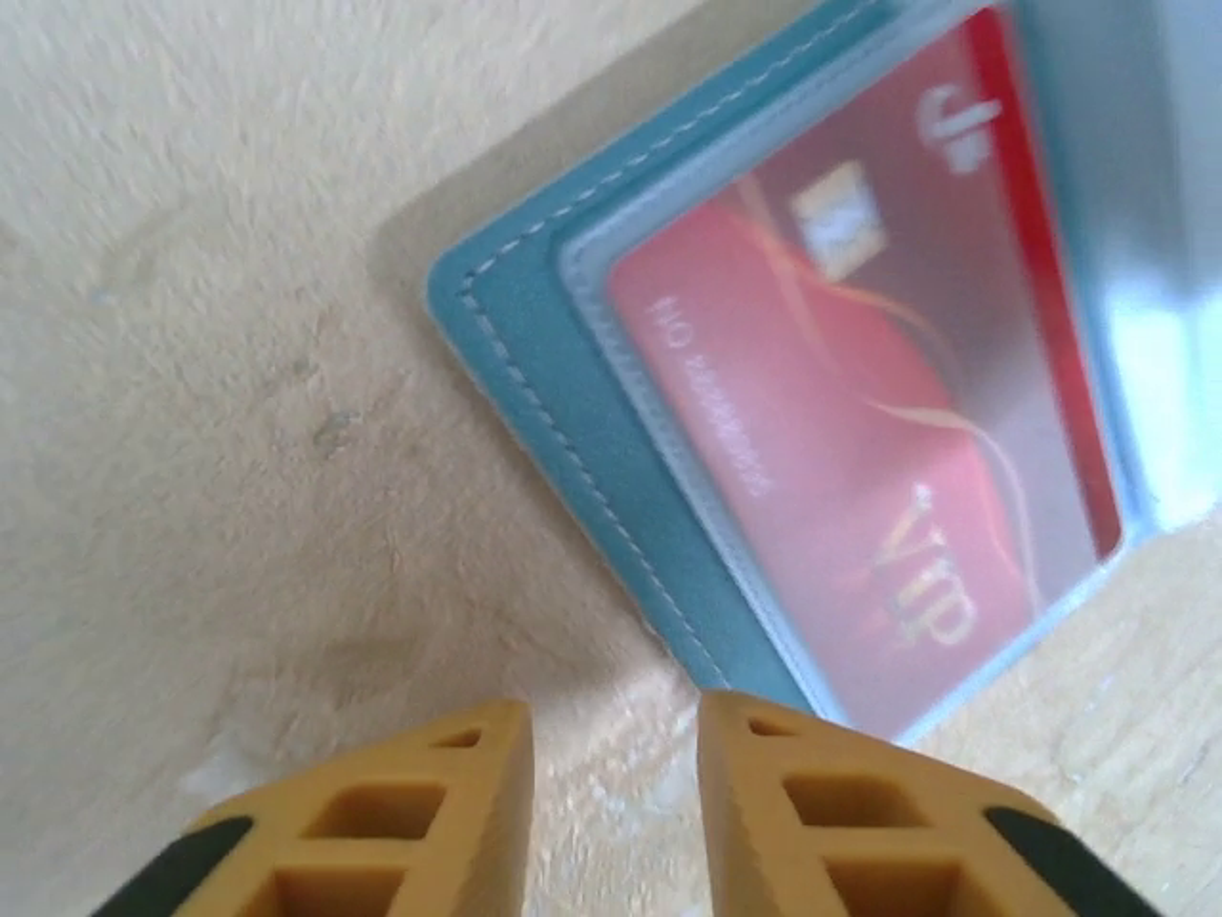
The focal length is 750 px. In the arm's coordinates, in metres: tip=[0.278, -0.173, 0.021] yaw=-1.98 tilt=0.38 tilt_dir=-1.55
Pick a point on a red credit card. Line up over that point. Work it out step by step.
Red credit card: at (850, 325)
Spot straight below the gripper: (589, 690)
Error right in the image ~ 0.029 m
Error up in the image ~ 0.049 m
Image right, in the arm's axes = (cos(yaw), sin(yaw)) = (cos(-1.98), sin(-1.98)) = (-0.398, -0.917)
Image up, in the arm's axes = (-sin(yaw), cos(yaw)) = (0.917, -0.398)
Move = error right * image right + error up * image up = 0.029 * (-0.398, -0.917) + 0.049 * (0.917, -0.398) = (0.033, -0.046) m
Target = tip + move = (0.278, -0.173) + (0.033, -0.046) = (0.311, -0.219) m
Length of the move = sqrt(0.033**2 + (-0.046)**2) = 0.057 m
Lined up before the move (within 0.02 m)? 0.057 >= 0.02, so no
